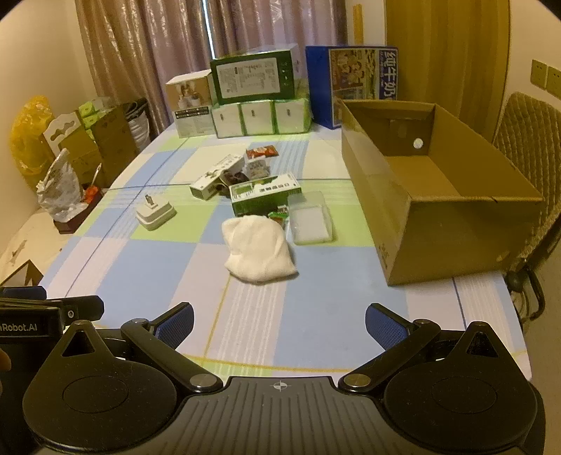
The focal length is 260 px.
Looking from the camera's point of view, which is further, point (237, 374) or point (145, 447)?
point (237, 374)

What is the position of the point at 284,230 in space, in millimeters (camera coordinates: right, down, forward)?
(8, -17, 393)

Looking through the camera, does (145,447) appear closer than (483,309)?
Yes

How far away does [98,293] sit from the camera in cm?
33.4

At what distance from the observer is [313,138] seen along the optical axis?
0.609 meters

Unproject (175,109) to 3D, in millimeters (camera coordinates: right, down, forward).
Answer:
(-295, -382, 645)

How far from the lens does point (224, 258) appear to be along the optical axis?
0.365m

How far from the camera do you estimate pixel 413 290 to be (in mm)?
289

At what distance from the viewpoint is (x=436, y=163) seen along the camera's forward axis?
0.478 metres

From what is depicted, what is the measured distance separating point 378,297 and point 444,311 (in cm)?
8.7

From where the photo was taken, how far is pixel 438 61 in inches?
22.98

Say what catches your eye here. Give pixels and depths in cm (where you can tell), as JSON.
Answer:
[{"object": "curtains", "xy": [234, 29], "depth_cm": 116.3}, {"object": "white cloth", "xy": [257, 249], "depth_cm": 32.2}, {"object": "cardboard box", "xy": [438, 196]}]

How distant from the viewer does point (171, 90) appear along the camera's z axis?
0.602 meters

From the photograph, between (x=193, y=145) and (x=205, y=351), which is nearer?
(x=205, y=351)

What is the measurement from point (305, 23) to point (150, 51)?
0.998 metres

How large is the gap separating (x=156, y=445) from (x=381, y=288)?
1.001 ft

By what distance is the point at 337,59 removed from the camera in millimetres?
509

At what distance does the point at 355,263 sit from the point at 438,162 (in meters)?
0.340
